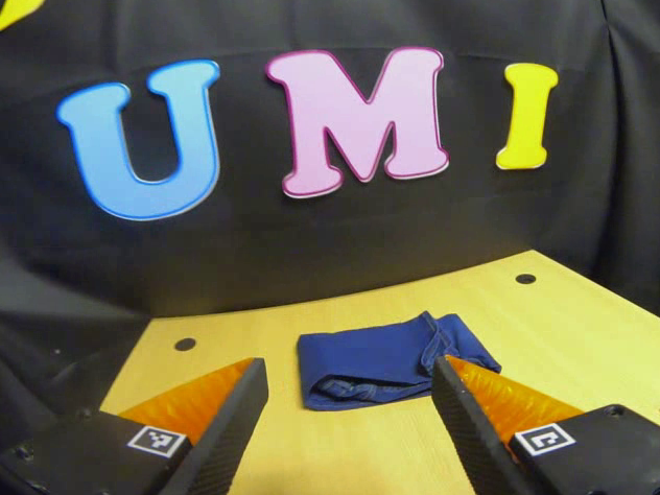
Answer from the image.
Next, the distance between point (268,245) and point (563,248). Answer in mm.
They're about 924 mm apart.
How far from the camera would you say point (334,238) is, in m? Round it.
0.72 m or so.
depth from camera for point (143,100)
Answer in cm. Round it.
Approximately 51 cm.
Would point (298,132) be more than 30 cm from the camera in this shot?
yes
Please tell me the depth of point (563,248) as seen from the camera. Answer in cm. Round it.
Roughly 92 cm from the viewpoint.
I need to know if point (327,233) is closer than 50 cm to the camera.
no
